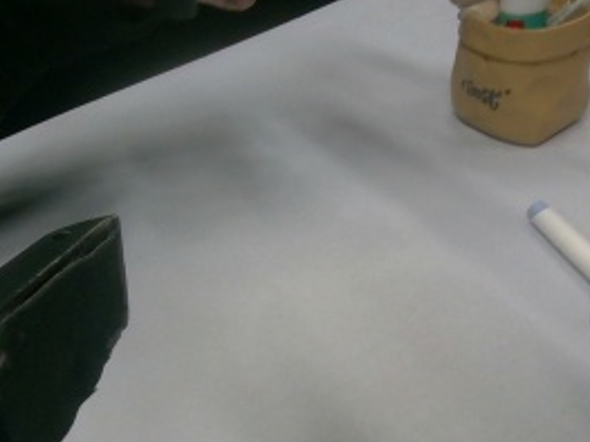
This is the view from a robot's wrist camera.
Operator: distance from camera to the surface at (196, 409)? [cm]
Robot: ~21.8 centimetres
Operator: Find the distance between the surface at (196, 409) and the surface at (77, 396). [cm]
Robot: ~15.6 centimetres
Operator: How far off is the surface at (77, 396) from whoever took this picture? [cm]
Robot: ~7.4 centimetres
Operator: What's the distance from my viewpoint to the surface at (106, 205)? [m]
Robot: ~0.357 metres
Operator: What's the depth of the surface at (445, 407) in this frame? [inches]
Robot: ~7.6 inches
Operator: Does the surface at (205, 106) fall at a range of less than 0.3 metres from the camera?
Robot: no
